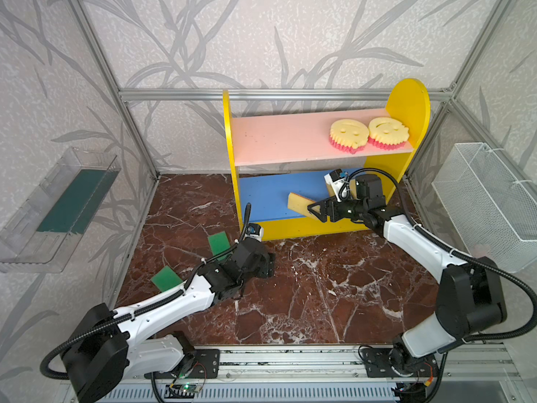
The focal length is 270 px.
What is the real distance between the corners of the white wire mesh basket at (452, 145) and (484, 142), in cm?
9.7
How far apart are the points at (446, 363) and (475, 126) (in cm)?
71.6
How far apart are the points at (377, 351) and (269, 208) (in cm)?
53.1
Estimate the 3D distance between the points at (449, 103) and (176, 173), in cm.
114.5
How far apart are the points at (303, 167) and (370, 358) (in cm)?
79.2
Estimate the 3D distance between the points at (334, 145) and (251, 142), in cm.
22.6
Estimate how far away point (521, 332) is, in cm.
43.8
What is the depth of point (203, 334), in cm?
80.6
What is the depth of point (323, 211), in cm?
78.1
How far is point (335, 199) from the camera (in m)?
0.779
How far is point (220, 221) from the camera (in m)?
1.068
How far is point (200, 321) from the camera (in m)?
0.828
